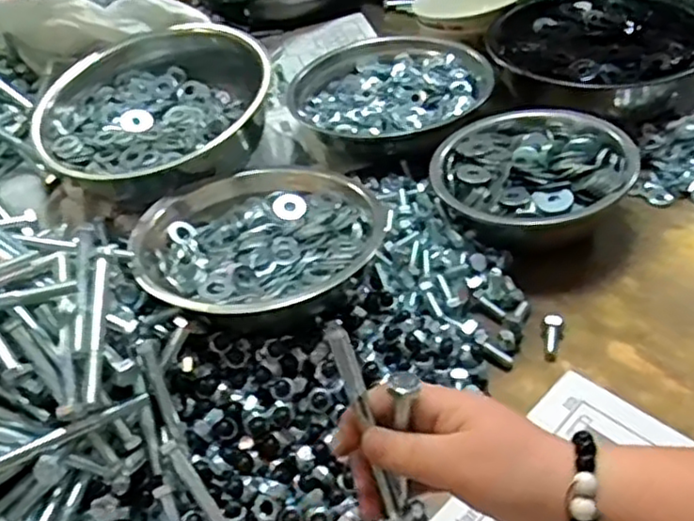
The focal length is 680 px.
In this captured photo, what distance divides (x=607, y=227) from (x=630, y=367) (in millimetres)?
155

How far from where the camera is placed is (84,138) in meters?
0.619

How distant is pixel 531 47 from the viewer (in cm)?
77.8

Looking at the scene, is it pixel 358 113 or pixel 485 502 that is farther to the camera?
pixel 358 113

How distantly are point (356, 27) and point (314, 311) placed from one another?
0.643 metres

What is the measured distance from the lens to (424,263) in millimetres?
570

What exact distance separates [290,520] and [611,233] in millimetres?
384

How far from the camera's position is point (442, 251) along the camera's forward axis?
58.0 centimetres

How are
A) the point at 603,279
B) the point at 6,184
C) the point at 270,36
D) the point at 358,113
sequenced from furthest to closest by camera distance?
the point at 270,36 > the point at 358,113 > the point at 6,184 > the point at 603,279

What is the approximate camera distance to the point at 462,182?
24.32 inches

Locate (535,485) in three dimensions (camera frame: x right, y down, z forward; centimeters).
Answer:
(8.6, 10.2, 30.9)

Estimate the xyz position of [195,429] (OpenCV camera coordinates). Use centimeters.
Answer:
(-10.0, 11.1, 44.9)

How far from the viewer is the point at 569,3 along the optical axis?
2.684 feet

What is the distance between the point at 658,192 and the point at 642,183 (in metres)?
0.021

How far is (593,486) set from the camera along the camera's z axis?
298mm

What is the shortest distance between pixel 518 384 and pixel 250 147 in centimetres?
32.8

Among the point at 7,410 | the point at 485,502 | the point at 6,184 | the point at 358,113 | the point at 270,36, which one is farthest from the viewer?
the point at 270,36

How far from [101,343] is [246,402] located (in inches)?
4.04

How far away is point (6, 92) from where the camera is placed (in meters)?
0.713

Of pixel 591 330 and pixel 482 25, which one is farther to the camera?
pixel 482 25

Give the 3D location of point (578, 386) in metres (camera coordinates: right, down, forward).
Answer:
(0.161, 0.088, 0.474)

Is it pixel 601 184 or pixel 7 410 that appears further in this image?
pixel 601 184

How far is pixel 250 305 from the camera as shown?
0.453 metres
